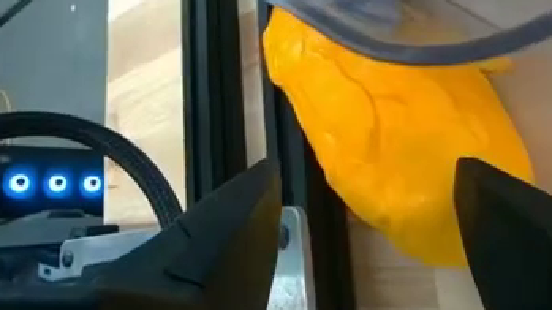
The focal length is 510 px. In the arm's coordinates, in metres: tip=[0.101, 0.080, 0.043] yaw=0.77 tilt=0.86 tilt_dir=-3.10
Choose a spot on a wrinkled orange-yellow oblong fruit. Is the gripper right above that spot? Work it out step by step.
Wrinkled orange-yellow oblong fruit: pixel (394, 119)
Where the gripper would land: (424, 176)
Gap right in the image ≈ -0.006 m
Gap up in the image ≈ 0.014 m
Image right, in the arm's axes = (cos(yaw), sin(yaw)) = (cos(0.77), sin(0.77)) = (0.718, 0.696)
Image up, in the arm's axes = (-sin(yaw), cos(yaw)) = (-0.696, 0.718)
Move = gap right × image right + gap up × image up = -0.006 × (0.718, 0.696) + 0.014 × (-0.696, 0.718) = (-0.014, 0.006) m
New position = tip + move = (0.101, 0.080) + (-0.014, 0.006) = (0.087, 0.086) m
Length of the move = √((-0.014)² + 0.006²) = 0.015 m
Lined up (within 0.02 m)? 0.015 < 0.02, so yes
